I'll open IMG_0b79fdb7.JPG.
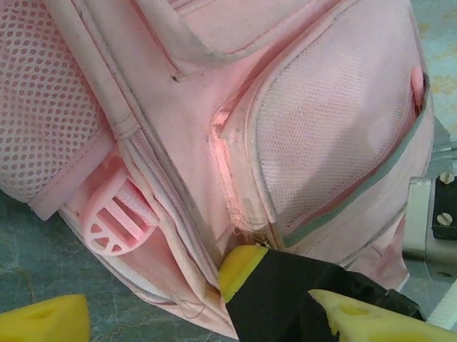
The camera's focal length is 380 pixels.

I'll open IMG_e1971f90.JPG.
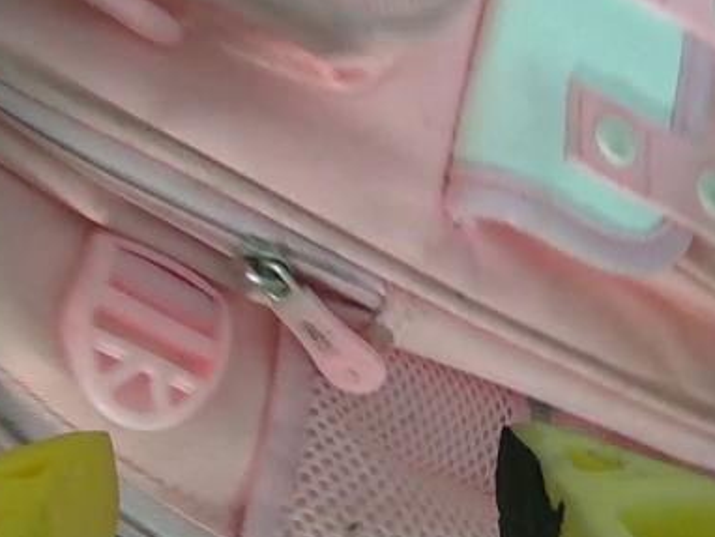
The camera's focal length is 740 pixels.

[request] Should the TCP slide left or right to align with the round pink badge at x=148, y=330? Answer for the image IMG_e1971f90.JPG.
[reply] Left
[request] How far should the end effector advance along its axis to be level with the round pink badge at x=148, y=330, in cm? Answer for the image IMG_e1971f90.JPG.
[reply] Roughly 4.2 centimetres
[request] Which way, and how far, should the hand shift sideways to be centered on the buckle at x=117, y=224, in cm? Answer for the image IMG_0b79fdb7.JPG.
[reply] 3.5 centimetres to the left
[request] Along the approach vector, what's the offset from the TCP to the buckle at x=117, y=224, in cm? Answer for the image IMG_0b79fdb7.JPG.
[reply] Roughly 7.4 centimetres
